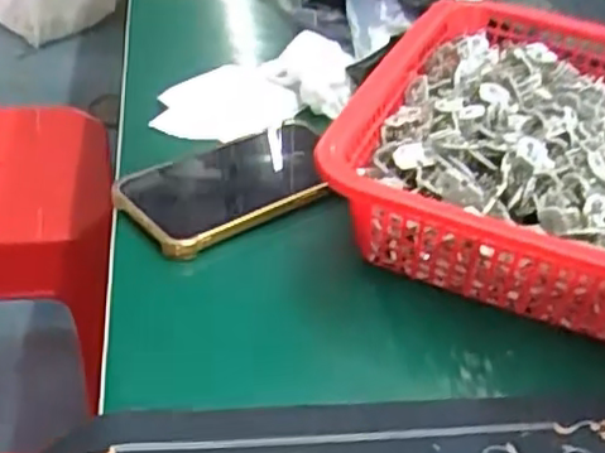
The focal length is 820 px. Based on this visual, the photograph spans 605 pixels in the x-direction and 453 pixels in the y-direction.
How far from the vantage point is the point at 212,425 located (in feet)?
1.17

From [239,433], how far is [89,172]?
28.09 inches

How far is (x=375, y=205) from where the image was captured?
419 mm

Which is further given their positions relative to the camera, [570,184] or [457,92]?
[457,92]

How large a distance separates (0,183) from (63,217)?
0.298ft

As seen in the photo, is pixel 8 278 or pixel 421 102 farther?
pixel 8 278

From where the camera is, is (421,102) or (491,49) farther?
(491,49)

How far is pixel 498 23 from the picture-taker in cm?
60.7

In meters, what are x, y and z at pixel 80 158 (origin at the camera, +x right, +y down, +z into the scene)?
(-0.278, -0.085, 1.022)

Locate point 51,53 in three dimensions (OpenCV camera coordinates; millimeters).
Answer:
(-724, -497, 2361)

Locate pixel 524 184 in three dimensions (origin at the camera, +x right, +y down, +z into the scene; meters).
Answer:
(0.115, -0.021, 0.432)

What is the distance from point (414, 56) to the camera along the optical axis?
21.42 inches

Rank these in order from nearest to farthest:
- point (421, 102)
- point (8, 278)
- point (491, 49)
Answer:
1. point (421, 102)
2. point (491, 49)
3. point (8, 278)

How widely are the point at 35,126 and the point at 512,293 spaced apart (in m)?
0.77

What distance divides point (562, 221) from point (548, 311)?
4.6 cm

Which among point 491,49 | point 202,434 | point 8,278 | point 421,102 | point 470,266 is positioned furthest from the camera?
point 8,278

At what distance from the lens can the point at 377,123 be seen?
489 mm

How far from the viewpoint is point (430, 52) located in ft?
1.84

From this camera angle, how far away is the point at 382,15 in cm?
64.4

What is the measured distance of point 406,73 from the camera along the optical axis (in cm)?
52.3

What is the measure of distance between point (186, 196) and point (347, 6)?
19.8 cm

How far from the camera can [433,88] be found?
532mm

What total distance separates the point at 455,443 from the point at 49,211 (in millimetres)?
758
